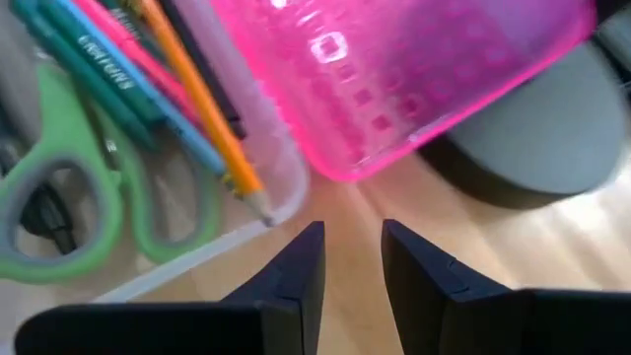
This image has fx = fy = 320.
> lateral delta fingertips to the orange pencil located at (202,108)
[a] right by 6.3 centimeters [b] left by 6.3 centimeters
b
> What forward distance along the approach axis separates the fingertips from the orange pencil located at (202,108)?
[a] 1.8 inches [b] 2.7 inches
a
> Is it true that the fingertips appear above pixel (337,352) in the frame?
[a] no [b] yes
b
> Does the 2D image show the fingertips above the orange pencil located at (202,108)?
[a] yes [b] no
b
